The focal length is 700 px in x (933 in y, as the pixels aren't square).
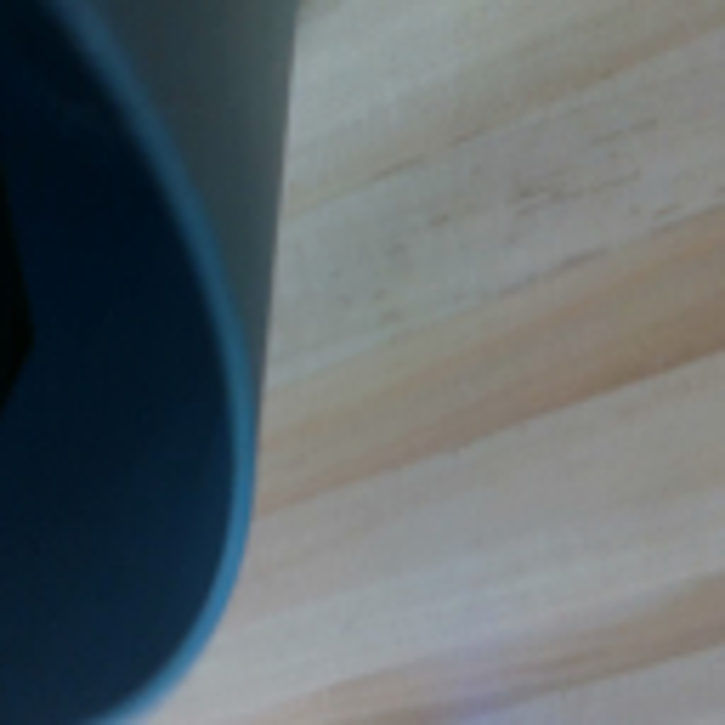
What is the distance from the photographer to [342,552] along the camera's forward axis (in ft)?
0.722

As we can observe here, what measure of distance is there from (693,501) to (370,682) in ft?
0.387

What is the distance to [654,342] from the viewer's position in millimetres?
189

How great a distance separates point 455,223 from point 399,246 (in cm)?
1.5

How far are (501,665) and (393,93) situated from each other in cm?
16.3

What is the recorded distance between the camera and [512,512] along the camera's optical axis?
21.7 centimetres

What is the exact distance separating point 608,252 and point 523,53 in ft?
0.151

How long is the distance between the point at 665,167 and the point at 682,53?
2.0cm

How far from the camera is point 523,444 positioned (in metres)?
0.204

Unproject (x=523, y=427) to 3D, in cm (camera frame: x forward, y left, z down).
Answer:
(20.1, -4.6, 1.4)

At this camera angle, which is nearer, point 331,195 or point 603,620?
point 331,195

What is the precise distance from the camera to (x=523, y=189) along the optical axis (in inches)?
6.61

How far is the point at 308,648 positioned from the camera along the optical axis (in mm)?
242

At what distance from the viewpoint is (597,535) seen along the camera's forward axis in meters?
0.222

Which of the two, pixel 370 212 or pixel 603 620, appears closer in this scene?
pixel 370 212

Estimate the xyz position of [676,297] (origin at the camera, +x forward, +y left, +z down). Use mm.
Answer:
(183, -81, -12)

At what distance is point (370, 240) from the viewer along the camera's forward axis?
0.574ft

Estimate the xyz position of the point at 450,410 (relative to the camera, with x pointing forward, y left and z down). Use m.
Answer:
(0.198, -0.025, 0.011)

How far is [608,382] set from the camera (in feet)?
0.640

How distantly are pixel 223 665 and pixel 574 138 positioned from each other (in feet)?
0.572

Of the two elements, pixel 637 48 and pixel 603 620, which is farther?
pixel 603 620
